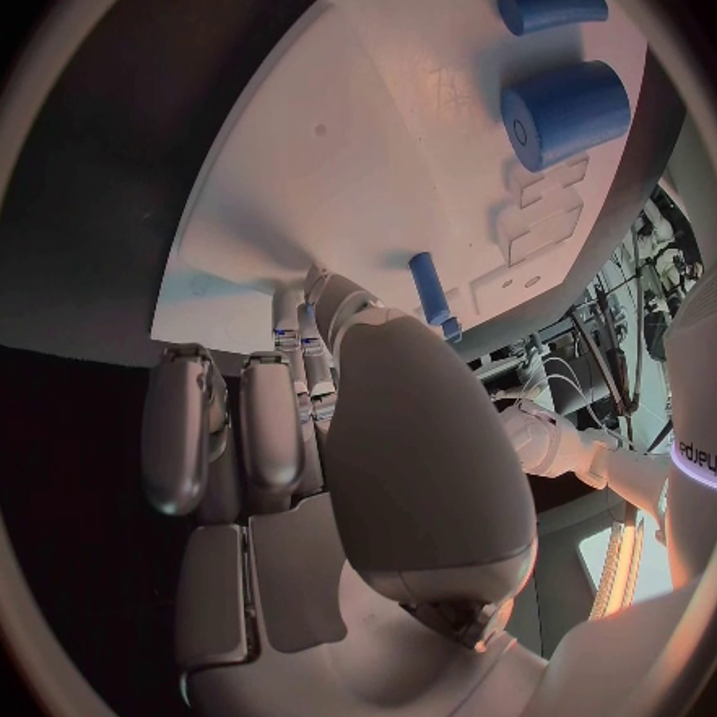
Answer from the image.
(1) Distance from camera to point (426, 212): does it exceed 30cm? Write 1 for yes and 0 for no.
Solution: 0
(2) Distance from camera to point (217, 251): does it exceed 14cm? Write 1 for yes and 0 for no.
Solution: 0
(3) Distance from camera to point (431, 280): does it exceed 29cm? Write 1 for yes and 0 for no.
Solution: 0
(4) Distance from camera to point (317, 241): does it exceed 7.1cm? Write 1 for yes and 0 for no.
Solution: 1
